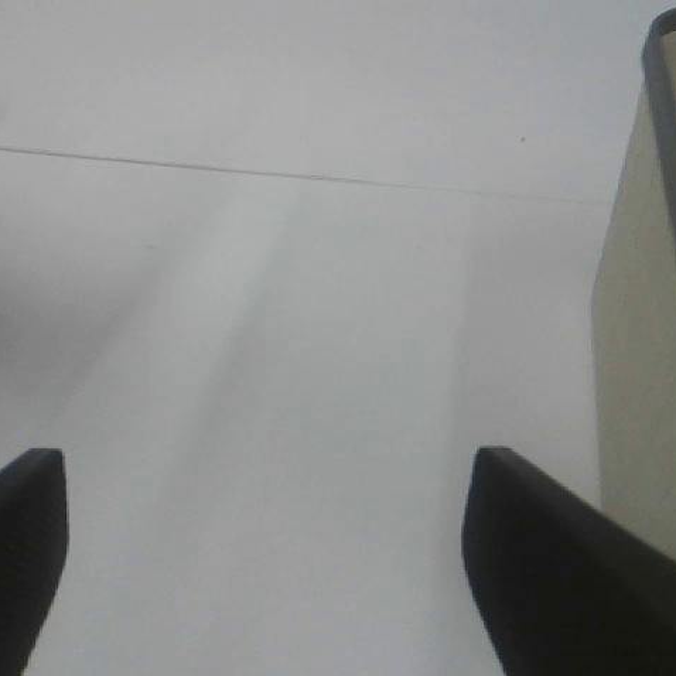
TCP lateral offset to the beige bin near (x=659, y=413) (cm): right: 18
jaw tips to the beige bin forward along the tool axis (cm): 18
